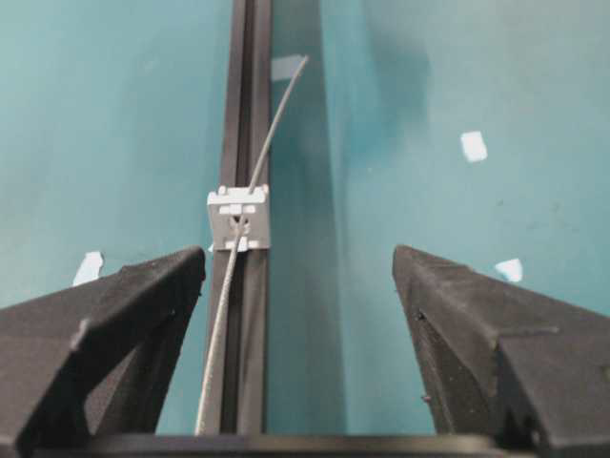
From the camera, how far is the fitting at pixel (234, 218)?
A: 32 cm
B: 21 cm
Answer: B: 21 cm
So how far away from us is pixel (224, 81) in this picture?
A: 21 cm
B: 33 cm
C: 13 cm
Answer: B: 33 cm
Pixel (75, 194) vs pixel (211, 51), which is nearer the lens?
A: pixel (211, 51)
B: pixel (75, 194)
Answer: B: pixel (75, 194)
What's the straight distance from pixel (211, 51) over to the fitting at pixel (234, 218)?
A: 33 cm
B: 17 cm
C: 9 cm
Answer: B: 17 cm
